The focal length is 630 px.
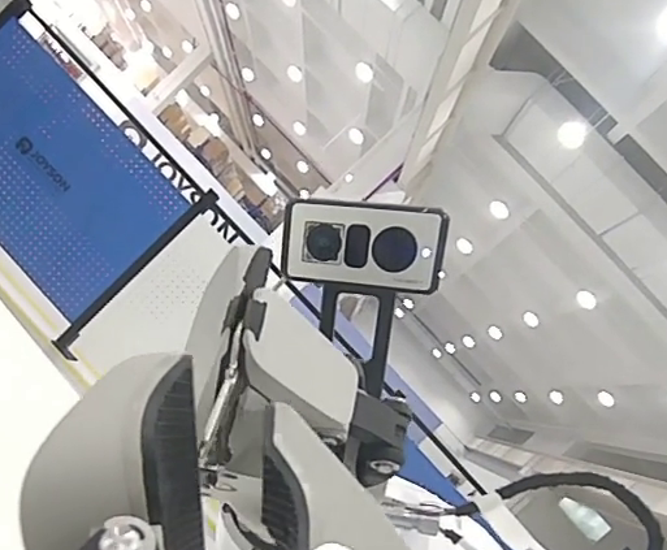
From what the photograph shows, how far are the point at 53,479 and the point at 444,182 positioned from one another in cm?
738.4

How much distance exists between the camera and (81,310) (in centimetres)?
328.1

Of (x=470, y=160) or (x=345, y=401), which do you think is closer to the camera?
(x=345, y=401)

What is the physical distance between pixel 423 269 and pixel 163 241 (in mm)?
3176

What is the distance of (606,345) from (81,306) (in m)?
5.526

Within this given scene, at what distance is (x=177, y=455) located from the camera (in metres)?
0.108

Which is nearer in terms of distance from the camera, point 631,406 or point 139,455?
point 139,455

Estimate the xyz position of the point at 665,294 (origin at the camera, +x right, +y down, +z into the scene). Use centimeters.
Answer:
(294.3, 19.5, 598.5)

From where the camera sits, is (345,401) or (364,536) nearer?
(364,536)

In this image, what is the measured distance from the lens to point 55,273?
130.02 inches

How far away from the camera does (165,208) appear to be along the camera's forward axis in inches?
131.35

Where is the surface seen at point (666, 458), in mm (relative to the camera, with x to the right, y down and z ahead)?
(3564, 1938, 6781)

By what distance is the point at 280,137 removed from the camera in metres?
7.056

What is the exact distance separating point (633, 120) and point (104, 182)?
3.925 m

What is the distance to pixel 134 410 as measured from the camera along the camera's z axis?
10.2 centimetres

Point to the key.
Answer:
[221, 419]

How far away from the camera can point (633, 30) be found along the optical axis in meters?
4.861

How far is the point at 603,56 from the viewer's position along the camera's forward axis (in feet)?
16.853
